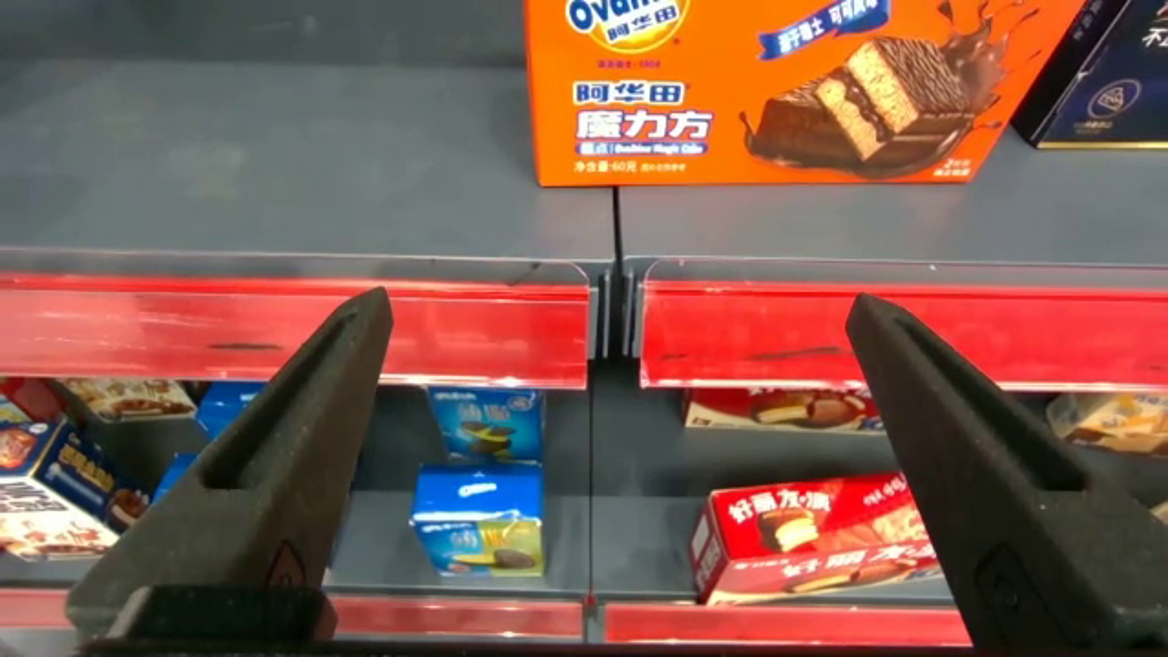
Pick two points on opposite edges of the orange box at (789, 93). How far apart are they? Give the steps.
True size: about 17.5 cm
Edges: (530, 93), (1026, 93)
Size in the image = 1026 - 530 = 496 px
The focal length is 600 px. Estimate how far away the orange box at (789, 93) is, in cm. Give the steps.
Depth = focal length * true size / size in the image = 600 * 17.5 / 496 = 21.2 cm
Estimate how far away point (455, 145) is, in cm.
25.5
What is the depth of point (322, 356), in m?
0.10
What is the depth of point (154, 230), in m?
0.22
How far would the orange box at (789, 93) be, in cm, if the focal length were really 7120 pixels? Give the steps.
Depth = focal length * true size / size in the image = 7120 * 17.5 / 496 = 251.2 cm
